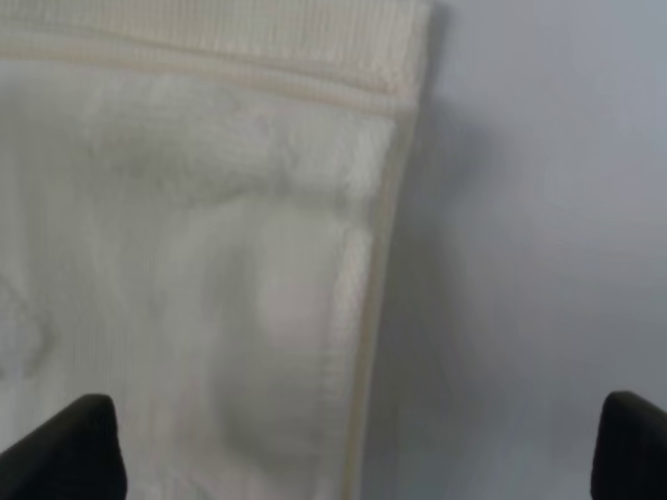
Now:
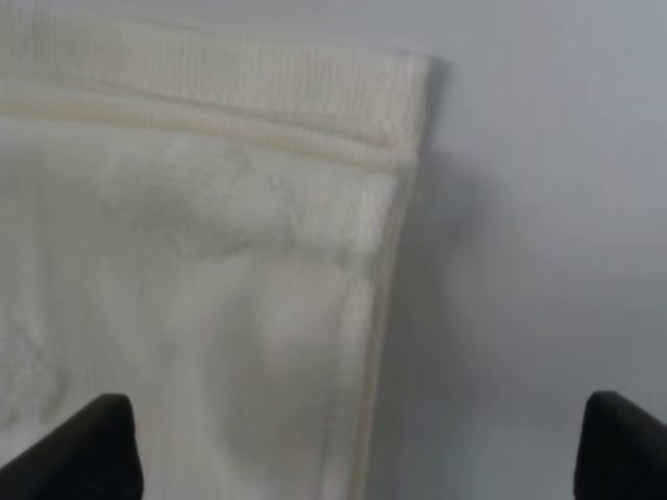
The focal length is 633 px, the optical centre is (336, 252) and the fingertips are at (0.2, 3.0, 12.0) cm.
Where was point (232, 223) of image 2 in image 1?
[223, 166]
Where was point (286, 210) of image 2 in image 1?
[279, 153]
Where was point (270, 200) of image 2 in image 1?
[262, 143]
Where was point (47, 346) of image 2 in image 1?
[31, 297]
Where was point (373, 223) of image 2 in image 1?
[371, 167]
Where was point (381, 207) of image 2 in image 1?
[380, 151]
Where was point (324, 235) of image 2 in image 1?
[319, 179]
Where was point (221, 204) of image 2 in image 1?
[210, 147]
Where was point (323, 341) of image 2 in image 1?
[319, 295]
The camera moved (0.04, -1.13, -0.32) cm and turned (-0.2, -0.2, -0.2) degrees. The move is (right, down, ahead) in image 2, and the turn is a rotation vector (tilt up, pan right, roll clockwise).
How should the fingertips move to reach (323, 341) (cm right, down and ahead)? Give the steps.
In image 1: (319, 295)
Lens distortion: small
Without the rotation = (319, 295) rotated by (0.2, 0.2, 0.2) degrees = (321, 293)
Parallax in y = 293 - 341 = -48 px
Pixels from centre = 293 - 252 = 41 px
Depth = (focal length × move down - pixels from centre × move ahead) / parallax = (633 × (-1.13) - 41 × (-0.32)) / (-48) = (-715.29 - (-13.12)) / (-48) = -702.17 / (-48) = 14.6 cm
Right of the camera = (x - centre x) × depth / focal length = (323 - 336) × 14.6 / 633 = -0.3 cm
Down from the camera = (y - centre y) × depth / focal length = (341 - 252) × 14.6 / 633 = 2.1 cm
From the fingertips = (right, down, depth) - fingertips = (-0.3, 2.1, 14.6) - (0.2, 3.0, 12.0) = (-0.5, -0.9, 2.6) cm
Between the fingers? no
